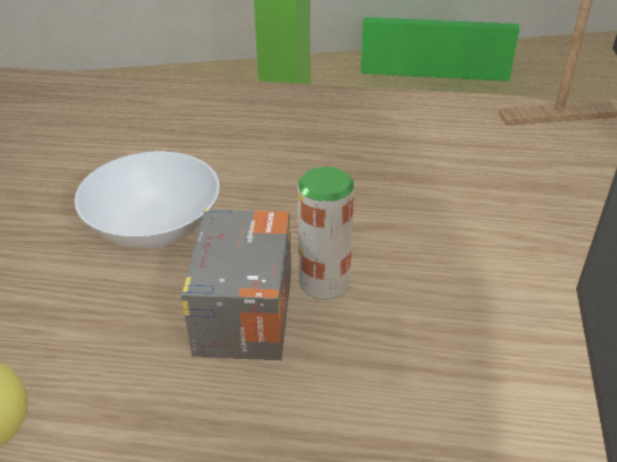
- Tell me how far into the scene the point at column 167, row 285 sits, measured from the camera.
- 0.750m
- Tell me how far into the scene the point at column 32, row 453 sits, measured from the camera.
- 0.591m
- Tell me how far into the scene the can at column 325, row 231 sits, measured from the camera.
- 0.670m
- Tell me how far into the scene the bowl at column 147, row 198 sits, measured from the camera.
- 0.857m
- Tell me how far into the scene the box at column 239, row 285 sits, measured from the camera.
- 0.628m
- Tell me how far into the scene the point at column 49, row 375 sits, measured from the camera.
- 0.656m
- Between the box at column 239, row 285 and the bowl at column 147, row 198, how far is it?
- 0.278m
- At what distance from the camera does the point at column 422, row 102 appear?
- 1.045m
